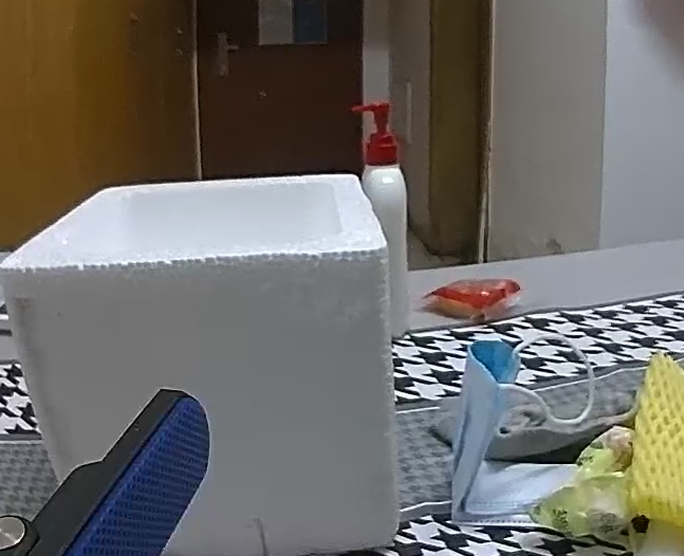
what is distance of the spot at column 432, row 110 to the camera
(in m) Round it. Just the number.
3.0

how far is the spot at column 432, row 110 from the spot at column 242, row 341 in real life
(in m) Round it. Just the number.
2.9

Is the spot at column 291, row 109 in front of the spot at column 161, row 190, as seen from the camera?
No

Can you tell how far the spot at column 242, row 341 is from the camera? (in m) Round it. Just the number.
0.3

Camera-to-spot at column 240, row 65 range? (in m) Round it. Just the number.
3.8

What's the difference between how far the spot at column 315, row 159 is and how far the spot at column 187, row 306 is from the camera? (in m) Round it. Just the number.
3.8

